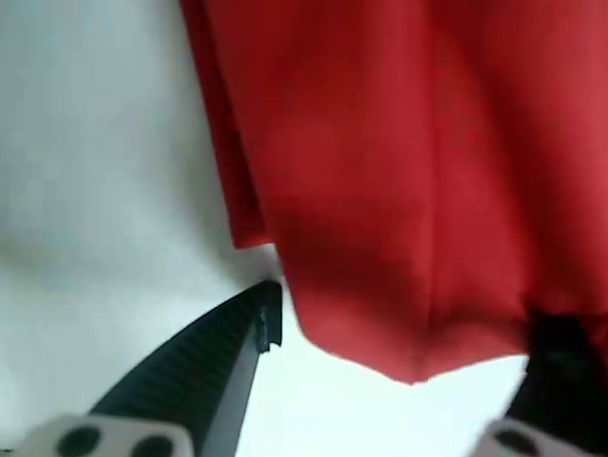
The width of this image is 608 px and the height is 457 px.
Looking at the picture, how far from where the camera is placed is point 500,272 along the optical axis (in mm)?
116

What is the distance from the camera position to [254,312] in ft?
0.378

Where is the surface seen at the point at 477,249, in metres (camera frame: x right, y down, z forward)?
(0.043, 0.005, 0.115)

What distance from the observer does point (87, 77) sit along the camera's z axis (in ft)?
0.342

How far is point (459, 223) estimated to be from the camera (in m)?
0.114

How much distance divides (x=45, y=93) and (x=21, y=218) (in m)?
0.038

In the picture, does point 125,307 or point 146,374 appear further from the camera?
point 125,307

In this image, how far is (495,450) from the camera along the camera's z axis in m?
0.071

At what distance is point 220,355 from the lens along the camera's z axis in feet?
0.325

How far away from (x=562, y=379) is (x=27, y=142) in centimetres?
13.2

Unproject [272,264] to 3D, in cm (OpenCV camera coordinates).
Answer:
(-0.9, 1.0, 12.6)

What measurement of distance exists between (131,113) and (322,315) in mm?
72

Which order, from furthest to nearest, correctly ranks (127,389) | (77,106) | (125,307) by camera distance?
(125,307)
(77,106)
(127,389)

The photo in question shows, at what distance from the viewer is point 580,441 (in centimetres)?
7.7

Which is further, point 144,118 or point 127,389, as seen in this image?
point 144,118

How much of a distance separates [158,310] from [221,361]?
1.87 inches

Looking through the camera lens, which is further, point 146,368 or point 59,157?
point 59,157

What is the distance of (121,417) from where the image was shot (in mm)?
79

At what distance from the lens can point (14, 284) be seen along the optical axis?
0.135 meters

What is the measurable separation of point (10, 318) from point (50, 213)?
0.148 ft

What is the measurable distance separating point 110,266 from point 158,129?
45 millimetres

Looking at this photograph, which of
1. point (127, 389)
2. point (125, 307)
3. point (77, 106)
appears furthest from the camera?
point (125, 307)

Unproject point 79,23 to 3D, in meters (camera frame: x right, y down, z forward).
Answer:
(-0.049, -0.045, 0.098)
